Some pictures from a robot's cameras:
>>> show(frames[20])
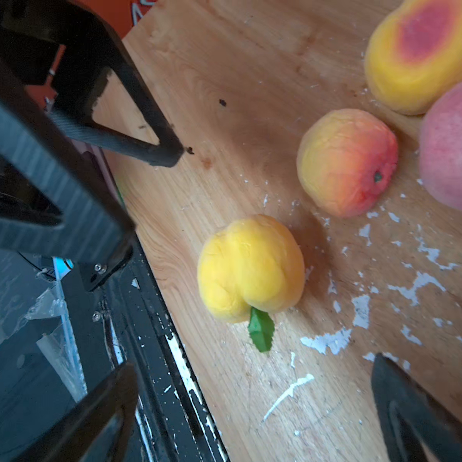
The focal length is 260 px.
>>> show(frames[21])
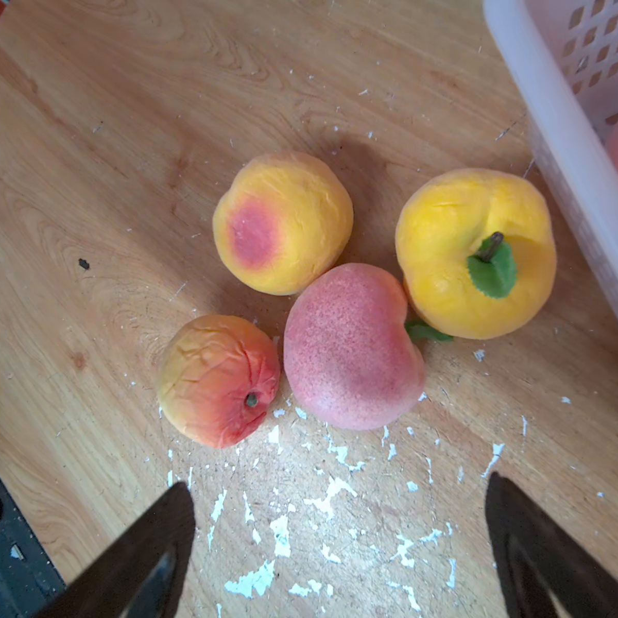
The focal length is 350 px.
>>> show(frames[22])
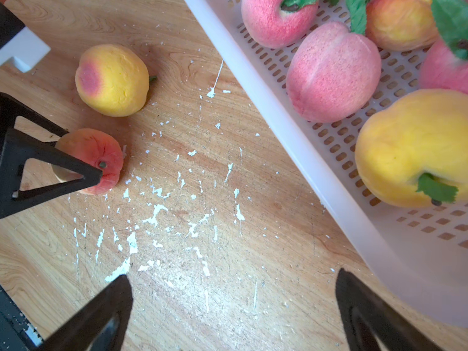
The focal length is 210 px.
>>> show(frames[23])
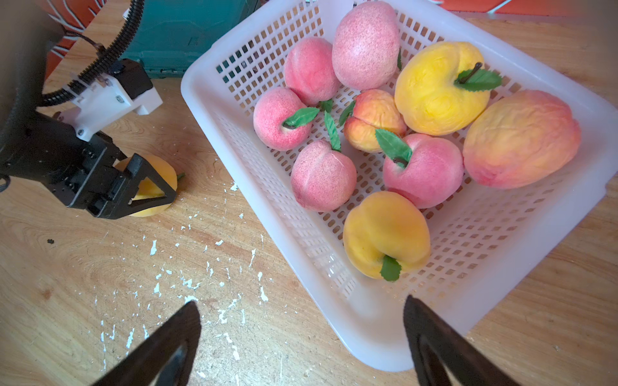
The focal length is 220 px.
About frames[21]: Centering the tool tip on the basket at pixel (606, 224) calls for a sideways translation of 83mm to the right.
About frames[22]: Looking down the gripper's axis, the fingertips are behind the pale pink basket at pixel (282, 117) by 64mm.
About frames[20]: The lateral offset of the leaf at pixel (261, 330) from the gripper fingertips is 3mm to the right.
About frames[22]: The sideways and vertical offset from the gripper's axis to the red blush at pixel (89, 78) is 160mm to the left and 63mm up.
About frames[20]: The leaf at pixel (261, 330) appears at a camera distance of 169mm.
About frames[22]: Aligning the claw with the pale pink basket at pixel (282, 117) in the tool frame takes 28mm to the right and 54mm up.
